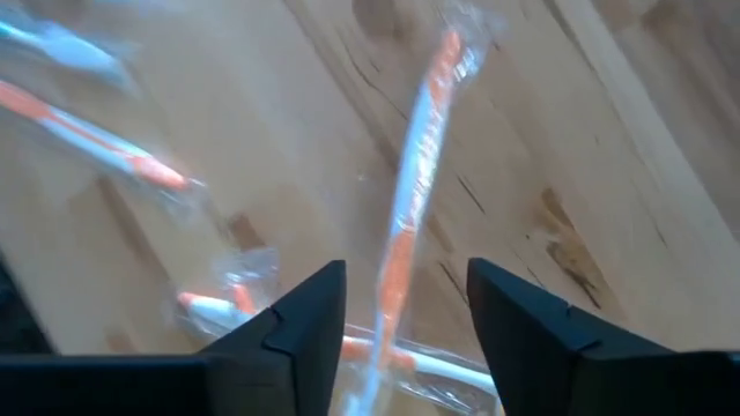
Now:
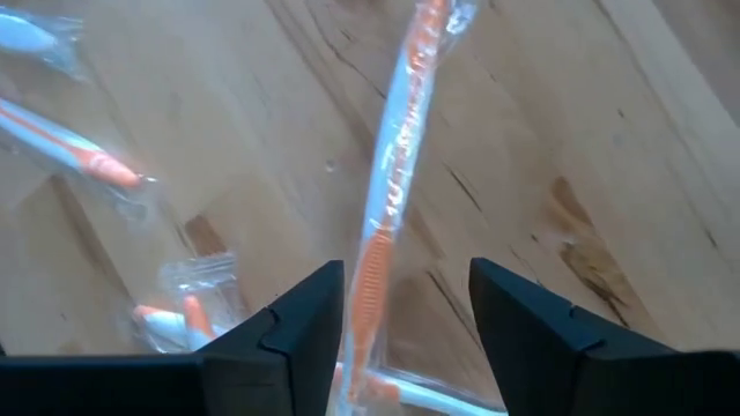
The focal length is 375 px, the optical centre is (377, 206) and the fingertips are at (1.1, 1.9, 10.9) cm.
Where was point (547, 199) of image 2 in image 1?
[537, 205]
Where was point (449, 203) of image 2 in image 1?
[459, 208]
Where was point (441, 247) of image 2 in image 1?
[452, 243]
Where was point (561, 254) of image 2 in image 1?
[548, 250]
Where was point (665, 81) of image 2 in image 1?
[630, 116]
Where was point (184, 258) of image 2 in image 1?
[227, 251]
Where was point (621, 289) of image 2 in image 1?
[593, 276]
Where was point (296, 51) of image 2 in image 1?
[331, 77]
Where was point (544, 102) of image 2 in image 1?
[536, 127]
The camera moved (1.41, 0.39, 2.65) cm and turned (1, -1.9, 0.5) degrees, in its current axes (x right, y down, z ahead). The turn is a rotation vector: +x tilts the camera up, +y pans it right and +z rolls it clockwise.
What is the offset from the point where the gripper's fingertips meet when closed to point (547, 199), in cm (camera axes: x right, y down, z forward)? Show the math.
Match in image 1: (537, 205)
Lens distortion: small
Corrected for the turn = (537, 205) rotated by (-1, 1.9, -0.5) degrees = (552, 210)
Disparity in y = 210 - 199 = 11 px
Pixels from centre = 210 - 206 = 4 px
Depth = (focal length × move down - pixels from centre × move ahead) / disparity = (375 × 0.39 - 4 × 2.65) / 11 = (146.25 - 10.6) / 11 = 135.65 / 11 = 12.3 cm
Right of the camera = (x - centre x) × depth / focal length = (547 - 377) × 12.3 / 375 = 5.6 cm
Down from the camera = (y - centre y) × depth / focal length = (199 - 206) × 12.3 / 375 = -0.2 cm
Offset = (right, down, depth) - fingertips = (5.6, -0.2, 12.3) - (1.1, 1.9, 10.9) = (4.5, -2.1, 1.4) cm
Between the fingers? no
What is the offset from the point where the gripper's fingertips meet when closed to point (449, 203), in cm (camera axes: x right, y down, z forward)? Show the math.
Match in image 1: (459, 208)
Lens distortion: small
Corrected for the turn = (459, 208) rotated by (-1, 1.9, -0.5) degrees = (472, 214)
Disparity in x = 472 - 449 = 23 px
Pixels from centre = 472 - 377 = 95 px
Depth = (focal length × move right - pixels from centre × move ahead) / disparity = (375 × 1.41 - 95 × 2.65) / 23 = (528.75 - 251.75) / 23 = 277 / 23 = 12.0 cm
Right of the camera = (x - centre x) × depth / focal length = (449 - 377) × 12.0 / 375 = 2.3 cm
Down from the camera = (y - centre y) × depth / focal length = (203 - 206) × 12.0 / 375 = -0.1 cm
Offset = (right, down, depth) - fingertips = (2.3, -0.1, 12.0) - (1.1, 1.9, 10.9) = (1.2, -2.0, 1.1) cm
Between the fingers? no
